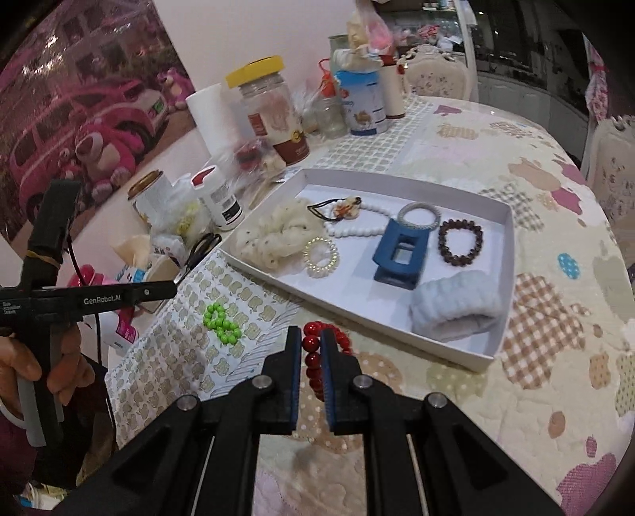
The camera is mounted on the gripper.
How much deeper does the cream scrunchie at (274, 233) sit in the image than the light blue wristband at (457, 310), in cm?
approximately 13.2 centimeters
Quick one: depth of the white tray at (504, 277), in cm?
approximately 18.6 centimeters
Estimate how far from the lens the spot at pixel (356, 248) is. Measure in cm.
approximately 28.4 centimeters
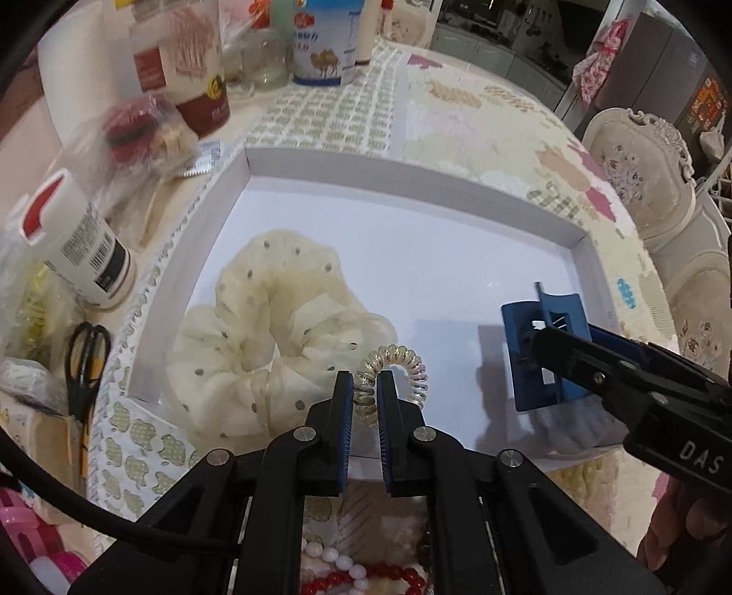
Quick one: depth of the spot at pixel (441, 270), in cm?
approximately 19.8 centimeters
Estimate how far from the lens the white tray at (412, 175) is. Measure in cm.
approximately 20.9 centimeters
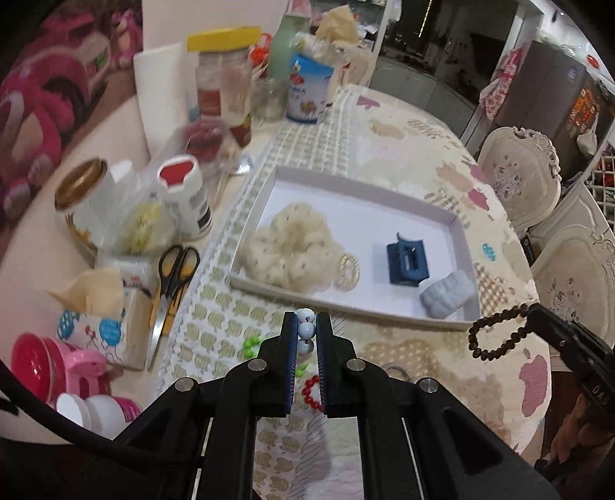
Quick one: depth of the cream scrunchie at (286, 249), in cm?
approximately 27.4 centimeters
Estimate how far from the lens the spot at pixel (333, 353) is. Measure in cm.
approximately 9.0 centimeters
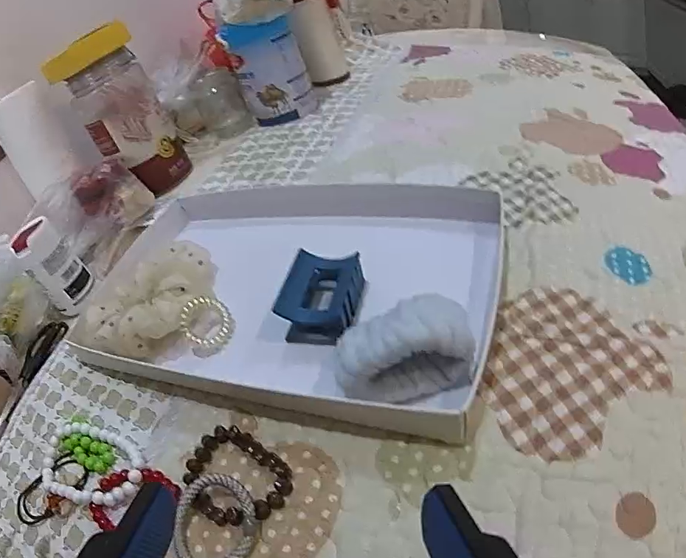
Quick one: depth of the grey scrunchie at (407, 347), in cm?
approximately 23.4 centimeters
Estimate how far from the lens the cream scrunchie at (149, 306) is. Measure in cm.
approximately 33.5 centimeters
